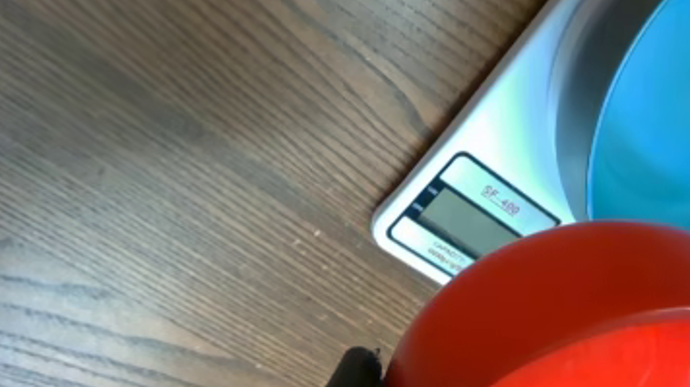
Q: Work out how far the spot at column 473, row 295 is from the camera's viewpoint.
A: 8.4cm
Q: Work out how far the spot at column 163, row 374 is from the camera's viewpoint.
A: 32.9cm
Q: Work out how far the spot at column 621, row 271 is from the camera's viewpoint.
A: 7.7cm
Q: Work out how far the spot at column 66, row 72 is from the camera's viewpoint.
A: 26.5cm
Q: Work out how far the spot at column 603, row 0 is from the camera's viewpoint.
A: 23.3cm
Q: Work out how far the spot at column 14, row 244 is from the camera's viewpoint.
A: 29.2cm
